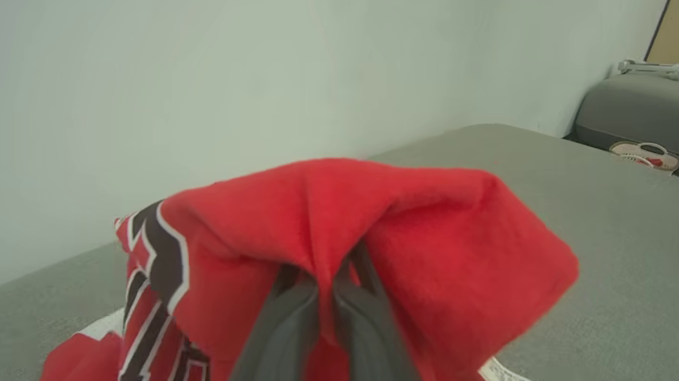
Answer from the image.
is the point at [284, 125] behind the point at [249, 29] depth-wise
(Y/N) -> Y
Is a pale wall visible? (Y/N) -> Y
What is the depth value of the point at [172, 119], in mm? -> 420 mm
